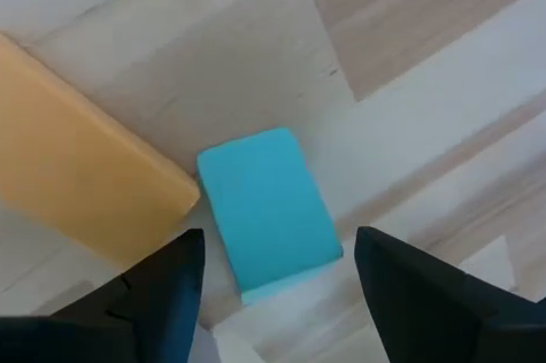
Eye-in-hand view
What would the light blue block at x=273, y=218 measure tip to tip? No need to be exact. Around 4 centimetres long.
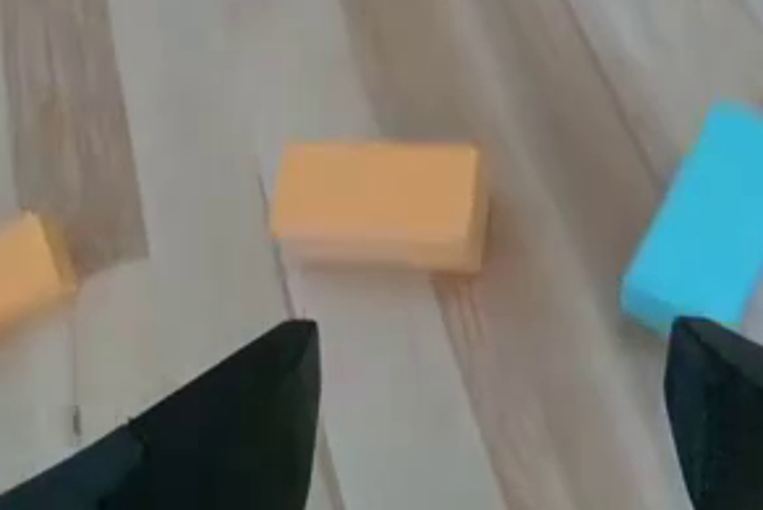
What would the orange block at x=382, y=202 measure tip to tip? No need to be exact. Around 6 centimetres long.
